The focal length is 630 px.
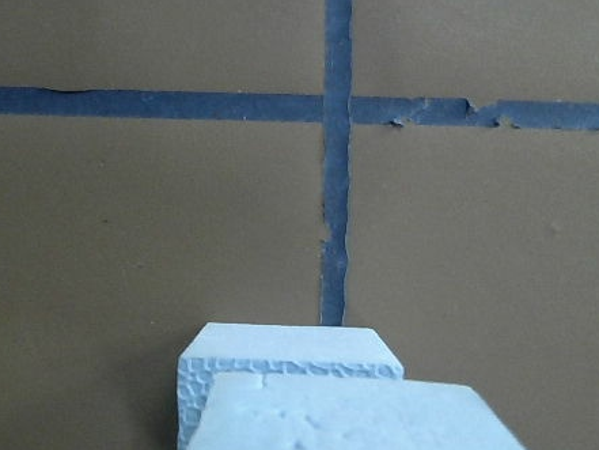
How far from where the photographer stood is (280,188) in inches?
8.81

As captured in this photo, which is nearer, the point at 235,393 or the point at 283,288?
the point at 235,393

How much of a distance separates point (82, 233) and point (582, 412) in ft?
0.622

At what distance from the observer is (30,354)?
0.220m

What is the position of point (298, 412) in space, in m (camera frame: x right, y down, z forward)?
(0.000, 0.037, 0.125)

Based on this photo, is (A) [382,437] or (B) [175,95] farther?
(B) [175,95]

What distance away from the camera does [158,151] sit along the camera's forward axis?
22.2cm

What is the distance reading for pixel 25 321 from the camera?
8.66 inches

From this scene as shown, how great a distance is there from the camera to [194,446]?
0.348 ft

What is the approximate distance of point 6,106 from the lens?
0.221 meters

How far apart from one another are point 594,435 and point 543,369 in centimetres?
3.1

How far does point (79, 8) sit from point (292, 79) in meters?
0.078

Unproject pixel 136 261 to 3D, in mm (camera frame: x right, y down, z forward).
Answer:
(-57, 13, 222)

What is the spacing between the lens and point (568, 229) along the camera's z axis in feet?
0.747

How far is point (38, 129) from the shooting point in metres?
0.221

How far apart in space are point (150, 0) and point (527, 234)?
0.157 meters

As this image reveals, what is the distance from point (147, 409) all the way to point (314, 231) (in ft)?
0.283

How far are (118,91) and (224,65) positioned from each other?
3.8cm

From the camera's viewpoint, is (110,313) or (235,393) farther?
(110,313)

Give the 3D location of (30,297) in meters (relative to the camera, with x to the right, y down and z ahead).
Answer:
(-0.094, 0.025, 0.220)

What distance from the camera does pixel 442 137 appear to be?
0.226 meters
